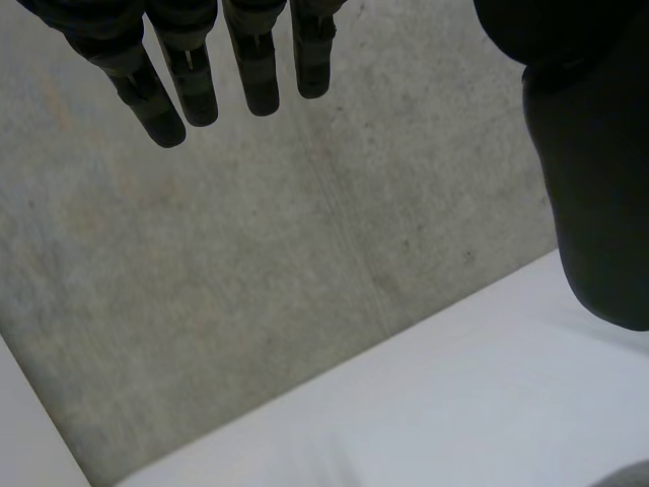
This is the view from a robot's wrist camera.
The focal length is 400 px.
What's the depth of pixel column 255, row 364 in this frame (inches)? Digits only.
27.6
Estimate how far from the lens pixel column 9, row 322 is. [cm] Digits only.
61.0
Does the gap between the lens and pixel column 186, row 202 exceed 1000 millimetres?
No
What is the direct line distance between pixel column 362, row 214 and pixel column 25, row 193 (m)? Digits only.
0.541
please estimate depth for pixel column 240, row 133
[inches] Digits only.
26.3
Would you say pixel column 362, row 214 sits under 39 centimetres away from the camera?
No
